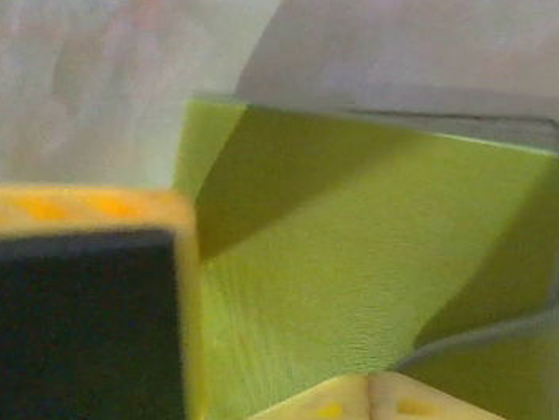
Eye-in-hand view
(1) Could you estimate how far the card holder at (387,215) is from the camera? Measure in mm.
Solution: roughly 101 mm
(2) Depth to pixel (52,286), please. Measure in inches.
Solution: roughly 2.7 in
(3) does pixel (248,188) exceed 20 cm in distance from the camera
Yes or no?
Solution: no
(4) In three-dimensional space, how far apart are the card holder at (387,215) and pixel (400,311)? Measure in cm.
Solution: roughly 1.6 cm
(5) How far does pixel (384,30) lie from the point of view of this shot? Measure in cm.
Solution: roughly 11.8 cm
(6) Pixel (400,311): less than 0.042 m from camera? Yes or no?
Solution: no
